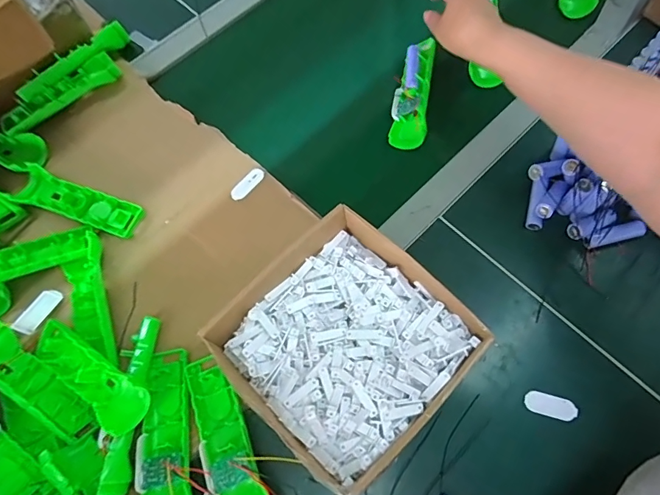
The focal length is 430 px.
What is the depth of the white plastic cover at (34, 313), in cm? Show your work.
Edges: (58, 290), (18, 333)
Actual size ≈ 6.4 cm
Size in the image = √((58 - 18)² + (333 - 290)²) = 59 px
Depth = focal length · actual size / size in the image = 430 · 6.4 / 59 = 46.6 cm
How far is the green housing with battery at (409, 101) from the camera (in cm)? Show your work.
Edges: (417, 44), (405, 151)
Actual size ≈ 14.0 cm
Size in the image = √((417 - 405)² + (151 - 44)²) = 108 px
Depth = focal length · actual size / size in the image = 430 · 14.0 / 108 = 55.7 cm
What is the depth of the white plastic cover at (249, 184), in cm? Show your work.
Edges: (232, 200), (262, 169)
Actual size ≈ 5.4 cm
Size in the image = √((262 - 232)² + (200 - 169)²) = 43 px
Depth = focal length · actual size / size in the image = 430 · 5.4 / 43 = 54.0 cm
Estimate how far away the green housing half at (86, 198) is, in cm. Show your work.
Edges: (22, 171), (142, 219)
Actual size ≈ 15.8 cm
Size in the image = √((142 - 22)² + (219 - 171)²) = 129 px
Depth = focal length · actual size / size in the image = 430 · 15.8 / 129 = 52.7 cm
